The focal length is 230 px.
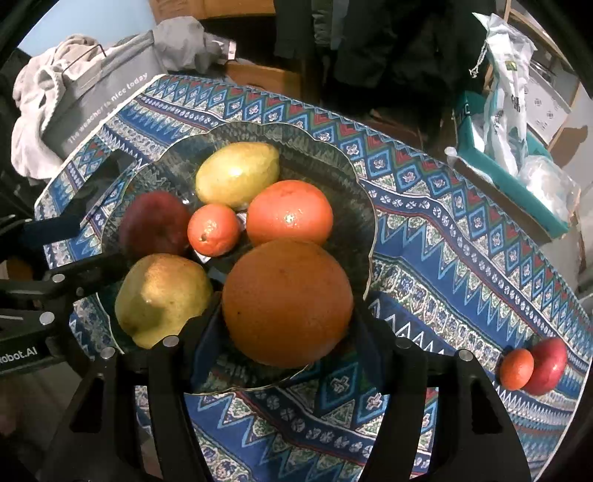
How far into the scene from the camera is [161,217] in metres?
0.165

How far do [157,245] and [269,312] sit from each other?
0.435 feet

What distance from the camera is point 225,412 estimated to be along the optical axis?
0.455 feet

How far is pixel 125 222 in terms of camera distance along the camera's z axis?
0.158 metres

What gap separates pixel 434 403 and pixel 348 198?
0.198 metres

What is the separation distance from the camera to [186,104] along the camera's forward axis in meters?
0.304

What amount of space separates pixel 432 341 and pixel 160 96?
53.6cm

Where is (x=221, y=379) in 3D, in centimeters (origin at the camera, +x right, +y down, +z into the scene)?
(-3.9, 8.4, 11.5)

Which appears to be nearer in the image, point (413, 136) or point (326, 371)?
point (326, 371)

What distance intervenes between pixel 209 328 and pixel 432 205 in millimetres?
197

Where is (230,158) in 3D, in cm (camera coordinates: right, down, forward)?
(-4.8, -6.9, 18.2)

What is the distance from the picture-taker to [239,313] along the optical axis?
0.087 m

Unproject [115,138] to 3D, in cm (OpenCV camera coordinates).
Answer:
(-30.2, -17.8, 28.9)

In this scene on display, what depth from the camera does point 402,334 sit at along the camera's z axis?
0.477ft

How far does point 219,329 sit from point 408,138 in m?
0.662

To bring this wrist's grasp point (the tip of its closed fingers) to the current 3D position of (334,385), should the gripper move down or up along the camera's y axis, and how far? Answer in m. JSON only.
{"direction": "down", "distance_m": 0.061}

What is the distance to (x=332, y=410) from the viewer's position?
122mm

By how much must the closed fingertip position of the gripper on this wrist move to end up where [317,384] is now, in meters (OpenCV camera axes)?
(0.020, 0.063, 0.004)

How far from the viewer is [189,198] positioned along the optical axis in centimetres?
23.1

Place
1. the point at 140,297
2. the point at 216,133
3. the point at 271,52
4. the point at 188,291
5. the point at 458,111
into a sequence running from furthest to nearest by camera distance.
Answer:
the point at 271,52 > the point at 458,111 > the point at 216,133 > the point at 188,291 > the point at 140,297

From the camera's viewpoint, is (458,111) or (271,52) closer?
(458,111)

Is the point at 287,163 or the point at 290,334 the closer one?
the point at 290,334

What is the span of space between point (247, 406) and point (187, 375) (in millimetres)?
117

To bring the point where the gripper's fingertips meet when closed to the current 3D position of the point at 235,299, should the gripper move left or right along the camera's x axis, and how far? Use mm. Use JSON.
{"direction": "left", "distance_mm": 22}

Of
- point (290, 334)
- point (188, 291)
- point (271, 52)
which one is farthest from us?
point (271, 52)

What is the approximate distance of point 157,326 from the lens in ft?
0.407

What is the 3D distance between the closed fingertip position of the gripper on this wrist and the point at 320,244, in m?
0.053
